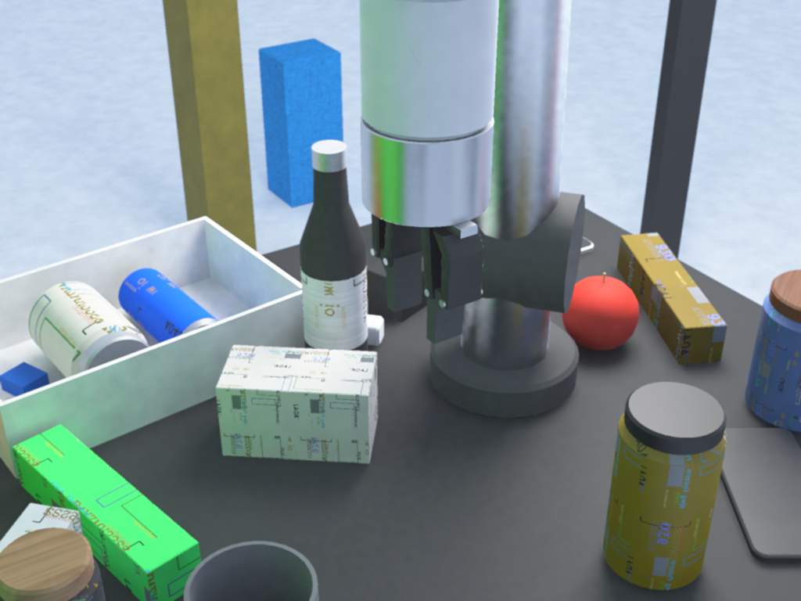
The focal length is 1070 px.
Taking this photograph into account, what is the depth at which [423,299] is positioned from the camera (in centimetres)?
113.1

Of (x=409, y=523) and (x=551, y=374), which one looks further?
(x=551, y=374)

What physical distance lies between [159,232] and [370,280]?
8.90 inches

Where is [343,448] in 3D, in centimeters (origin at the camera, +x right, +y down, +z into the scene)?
(-4.9, 12.5, 91.1)

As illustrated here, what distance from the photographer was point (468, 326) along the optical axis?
3.210 ft

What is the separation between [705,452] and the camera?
2.398 feet

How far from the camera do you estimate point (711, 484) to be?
0.746m

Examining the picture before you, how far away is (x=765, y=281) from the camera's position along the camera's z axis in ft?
8.429

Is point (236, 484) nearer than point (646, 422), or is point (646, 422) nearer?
point (646, 422)

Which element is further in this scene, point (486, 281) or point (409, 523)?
point (486, 281)

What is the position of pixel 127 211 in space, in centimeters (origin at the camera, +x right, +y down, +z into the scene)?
(-73.4, -23.9, 289.3)

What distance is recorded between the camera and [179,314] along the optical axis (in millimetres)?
1022

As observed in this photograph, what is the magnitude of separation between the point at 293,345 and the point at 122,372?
0.585 ft

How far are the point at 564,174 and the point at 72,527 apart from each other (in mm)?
2516

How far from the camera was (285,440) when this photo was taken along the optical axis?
0.912 meters

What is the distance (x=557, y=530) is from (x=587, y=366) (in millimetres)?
236

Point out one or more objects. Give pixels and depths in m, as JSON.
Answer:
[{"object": "box", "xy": [109, 515], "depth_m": 0.804}, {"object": "jar", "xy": [80, 329], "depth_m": 0.963}]

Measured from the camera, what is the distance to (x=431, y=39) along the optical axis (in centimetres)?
54.4
